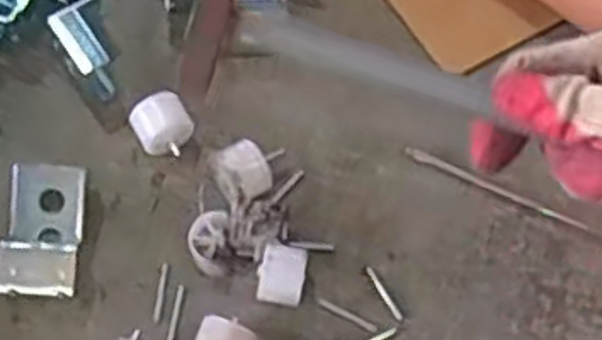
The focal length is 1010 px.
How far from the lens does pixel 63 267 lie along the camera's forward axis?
23.18 inches

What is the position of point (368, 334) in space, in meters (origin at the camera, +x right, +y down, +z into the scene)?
(0.040, 0.099, 0.612)

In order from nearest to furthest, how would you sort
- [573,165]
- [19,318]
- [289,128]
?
[573,165]
[19,318]
[289,128]

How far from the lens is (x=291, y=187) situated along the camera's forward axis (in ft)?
2.116

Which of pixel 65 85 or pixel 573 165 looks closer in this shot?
pixel 573 165

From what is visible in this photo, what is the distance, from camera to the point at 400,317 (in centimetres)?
61.8

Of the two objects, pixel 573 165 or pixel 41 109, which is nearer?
pixel 573 165

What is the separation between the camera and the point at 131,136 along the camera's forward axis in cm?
64.8

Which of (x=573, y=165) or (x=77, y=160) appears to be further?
(x=77, y=160)

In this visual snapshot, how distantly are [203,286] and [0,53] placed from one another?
21.3 centimetres

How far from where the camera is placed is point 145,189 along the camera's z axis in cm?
63.5

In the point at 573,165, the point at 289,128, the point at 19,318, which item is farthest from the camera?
the point at 289,128

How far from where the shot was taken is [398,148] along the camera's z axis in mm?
660

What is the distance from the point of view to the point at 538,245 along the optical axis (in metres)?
0.645

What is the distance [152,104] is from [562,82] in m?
0.293

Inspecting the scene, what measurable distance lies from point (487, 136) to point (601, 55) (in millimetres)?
58

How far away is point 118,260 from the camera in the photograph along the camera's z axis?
61.6cm

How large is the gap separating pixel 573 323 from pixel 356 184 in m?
0.159

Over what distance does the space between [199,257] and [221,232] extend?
0.020 metres

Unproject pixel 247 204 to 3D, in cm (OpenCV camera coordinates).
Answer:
(-3.3, 2.1, 61.3)

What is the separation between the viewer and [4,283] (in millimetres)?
580

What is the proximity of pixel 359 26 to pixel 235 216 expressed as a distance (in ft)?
0.589

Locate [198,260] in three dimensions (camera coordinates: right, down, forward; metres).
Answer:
(-0.062, 0.055, 0.609)
